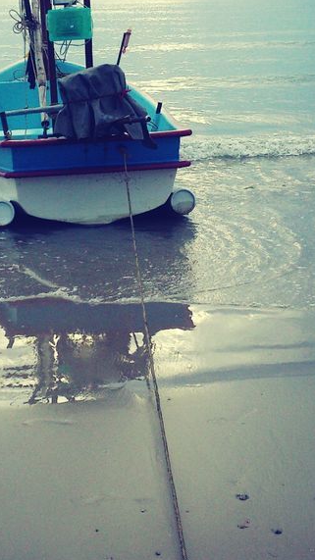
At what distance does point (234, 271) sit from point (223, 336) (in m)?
1.88

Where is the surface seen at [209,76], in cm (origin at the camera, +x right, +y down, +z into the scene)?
(208, -805, 2770)

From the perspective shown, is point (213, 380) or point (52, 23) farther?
point (52, 23)

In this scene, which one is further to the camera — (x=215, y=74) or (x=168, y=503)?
(x=215, y=74)

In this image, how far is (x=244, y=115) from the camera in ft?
67.1

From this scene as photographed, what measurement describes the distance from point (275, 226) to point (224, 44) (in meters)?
30.8

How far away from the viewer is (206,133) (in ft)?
58.7

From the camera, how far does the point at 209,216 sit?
33.9 ft

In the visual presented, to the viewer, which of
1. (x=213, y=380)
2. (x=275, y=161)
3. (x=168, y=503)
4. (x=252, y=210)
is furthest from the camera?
(x=275, y=161)

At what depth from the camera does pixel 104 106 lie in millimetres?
8511

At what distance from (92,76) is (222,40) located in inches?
1329

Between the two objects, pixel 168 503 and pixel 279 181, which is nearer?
pixel 168 503

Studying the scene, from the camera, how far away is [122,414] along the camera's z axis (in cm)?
518

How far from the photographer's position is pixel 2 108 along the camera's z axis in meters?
12.8

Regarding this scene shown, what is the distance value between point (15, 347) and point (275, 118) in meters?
15.5

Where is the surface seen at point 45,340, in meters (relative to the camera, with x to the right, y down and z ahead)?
(-0.99, 0.52, 6.40)

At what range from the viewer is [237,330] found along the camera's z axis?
6555mm

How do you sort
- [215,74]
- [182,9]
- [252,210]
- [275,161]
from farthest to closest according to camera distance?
[182,9] → [215,74] → [275,161] → [252,210]

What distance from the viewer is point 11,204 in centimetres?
932

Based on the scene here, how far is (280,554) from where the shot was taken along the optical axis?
3.92 meters

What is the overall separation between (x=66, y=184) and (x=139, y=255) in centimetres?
139

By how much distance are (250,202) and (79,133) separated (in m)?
3.58

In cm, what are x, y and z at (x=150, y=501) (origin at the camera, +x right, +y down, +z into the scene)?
(-5, 122, 429)
